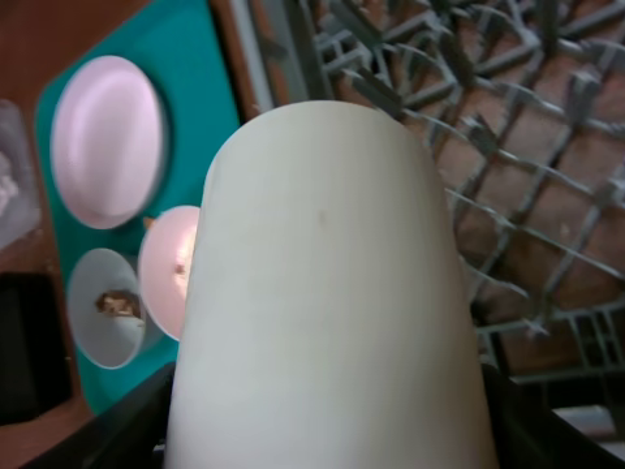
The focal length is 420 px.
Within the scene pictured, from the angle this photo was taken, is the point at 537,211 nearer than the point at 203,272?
No

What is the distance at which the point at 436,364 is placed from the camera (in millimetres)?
74

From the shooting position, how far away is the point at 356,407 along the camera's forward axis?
0.066 metres

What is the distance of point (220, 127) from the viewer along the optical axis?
0.407 metres

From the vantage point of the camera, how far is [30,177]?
0.576 m

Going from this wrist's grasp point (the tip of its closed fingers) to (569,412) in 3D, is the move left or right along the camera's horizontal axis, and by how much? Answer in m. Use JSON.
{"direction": "right", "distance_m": 0.131}

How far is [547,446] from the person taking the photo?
6.0 cm

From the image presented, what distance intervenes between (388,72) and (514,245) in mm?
157

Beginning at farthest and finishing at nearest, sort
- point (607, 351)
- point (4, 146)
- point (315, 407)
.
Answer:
1. point (4, 146)
2. point (607, 351)
3. point (315, 407)

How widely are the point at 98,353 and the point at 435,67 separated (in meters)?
0.420

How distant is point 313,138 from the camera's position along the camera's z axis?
3.66 inches

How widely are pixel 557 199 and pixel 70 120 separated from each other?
1.692ft

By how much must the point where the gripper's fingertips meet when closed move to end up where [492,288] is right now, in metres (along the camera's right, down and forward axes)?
(0.120, 0.003, 0.190)

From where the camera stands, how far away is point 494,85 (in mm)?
275

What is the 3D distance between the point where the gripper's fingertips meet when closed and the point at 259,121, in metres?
0.064

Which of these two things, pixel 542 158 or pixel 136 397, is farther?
pixel 542 158

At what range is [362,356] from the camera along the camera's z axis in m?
0.070

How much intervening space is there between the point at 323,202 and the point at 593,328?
0.247m

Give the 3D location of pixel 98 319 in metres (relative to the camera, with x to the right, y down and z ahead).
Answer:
(-0.231, 0.092, 0.464)

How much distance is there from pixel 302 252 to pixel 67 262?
0.534 meters

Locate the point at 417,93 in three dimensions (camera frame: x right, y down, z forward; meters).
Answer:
(0.076, -0.103, 0.303)

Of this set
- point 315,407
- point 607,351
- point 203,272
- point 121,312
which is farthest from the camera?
point 121,312

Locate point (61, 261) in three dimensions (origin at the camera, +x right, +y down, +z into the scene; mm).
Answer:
(-303, 32, 520)

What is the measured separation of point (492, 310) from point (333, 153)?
23.9cm

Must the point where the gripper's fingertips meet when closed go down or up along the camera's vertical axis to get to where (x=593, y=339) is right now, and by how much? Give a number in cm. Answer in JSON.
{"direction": "down", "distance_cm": 3.0}

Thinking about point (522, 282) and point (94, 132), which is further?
point (94, 132)

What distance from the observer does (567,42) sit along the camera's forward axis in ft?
0.830
